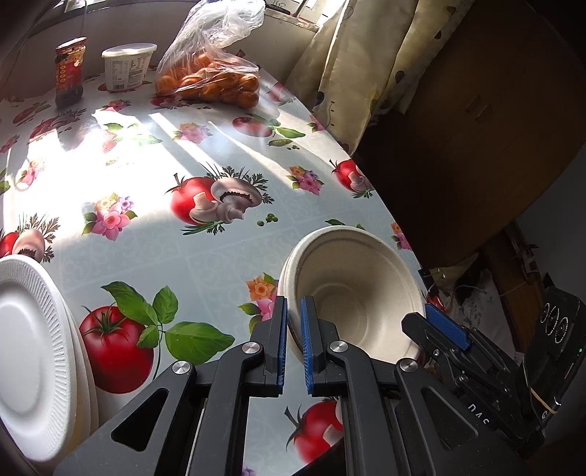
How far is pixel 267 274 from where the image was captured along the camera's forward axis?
20.6cm

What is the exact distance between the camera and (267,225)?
237mm

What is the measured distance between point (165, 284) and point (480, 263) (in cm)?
139.0

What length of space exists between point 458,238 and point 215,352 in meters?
0.97

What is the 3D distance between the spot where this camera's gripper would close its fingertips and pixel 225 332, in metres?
0.07

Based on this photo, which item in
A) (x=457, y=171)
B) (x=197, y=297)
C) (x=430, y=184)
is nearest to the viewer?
(x=197, y=297)

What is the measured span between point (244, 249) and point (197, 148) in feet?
0.52

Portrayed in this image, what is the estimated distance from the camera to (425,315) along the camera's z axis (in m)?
0.17

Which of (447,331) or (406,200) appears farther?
(406,200)

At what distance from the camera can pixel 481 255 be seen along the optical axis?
926mm

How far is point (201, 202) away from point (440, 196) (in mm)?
909

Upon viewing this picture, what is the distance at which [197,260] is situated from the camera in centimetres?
18.4

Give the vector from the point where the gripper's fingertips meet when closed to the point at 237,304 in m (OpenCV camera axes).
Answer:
(-0.044, 0.013, 0.049)

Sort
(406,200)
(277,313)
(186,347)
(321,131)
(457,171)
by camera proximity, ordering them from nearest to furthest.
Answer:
(277,313), (186,347), (321,131), (457,171), (406,200)

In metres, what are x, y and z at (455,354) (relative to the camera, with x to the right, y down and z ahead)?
(0.110, 0.073, 0.109)

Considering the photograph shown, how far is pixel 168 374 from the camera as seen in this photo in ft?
0.20

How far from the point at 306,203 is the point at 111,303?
240 mm

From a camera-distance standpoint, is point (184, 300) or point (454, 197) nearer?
point (184, 300)

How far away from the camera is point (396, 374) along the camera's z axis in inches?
2.54

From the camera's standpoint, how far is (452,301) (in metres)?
0.78

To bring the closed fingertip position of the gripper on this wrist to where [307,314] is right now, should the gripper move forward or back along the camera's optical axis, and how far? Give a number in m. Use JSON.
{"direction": "back", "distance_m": 0.023}

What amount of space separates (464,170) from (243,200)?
87.5cm

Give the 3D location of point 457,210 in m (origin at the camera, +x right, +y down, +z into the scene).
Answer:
(0.674, -0.143, 0.722)

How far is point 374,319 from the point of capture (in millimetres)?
194

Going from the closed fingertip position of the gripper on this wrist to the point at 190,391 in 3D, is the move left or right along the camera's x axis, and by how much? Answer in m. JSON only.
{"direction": "left", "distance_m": 0.033}

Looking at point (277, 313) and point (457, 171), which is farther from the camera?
point (457, 171)

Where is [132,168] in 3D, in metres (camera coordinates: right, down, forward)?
(-0.179, -0.087, 0.198)
